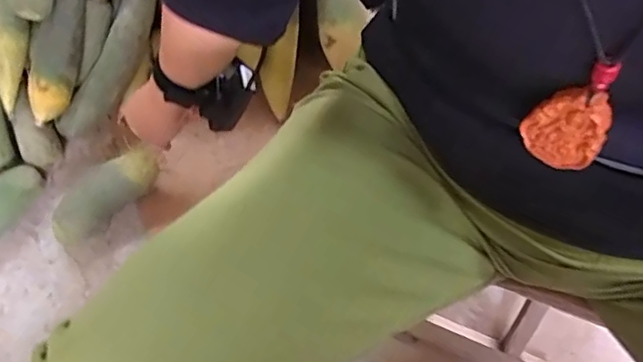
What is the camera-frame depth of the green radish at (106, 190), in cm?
71.8
